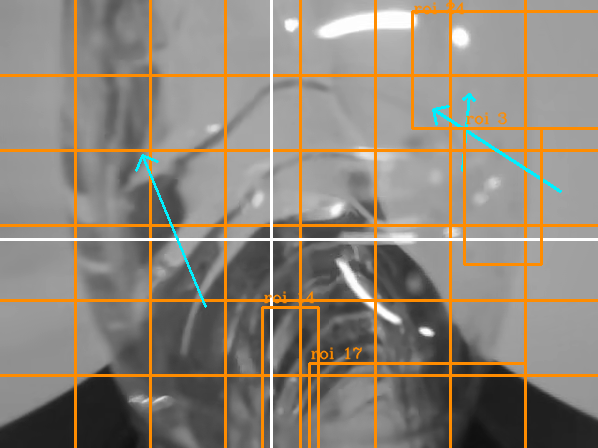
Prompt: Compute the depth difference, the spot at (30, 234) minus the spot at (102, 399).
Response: Around 5.7 in.

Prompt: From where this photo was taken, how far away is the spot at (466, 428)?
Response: Around 2.7 in.

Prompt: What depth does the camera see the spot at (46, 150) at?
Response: Around 9.0 in.

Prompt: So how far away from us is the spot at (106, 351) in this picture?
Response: Around 9.2 in.

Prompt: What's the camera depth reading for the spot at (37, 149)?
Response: Around 8.9 in.

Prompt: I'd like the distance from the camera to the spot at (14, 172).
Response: Around 8.4 in.

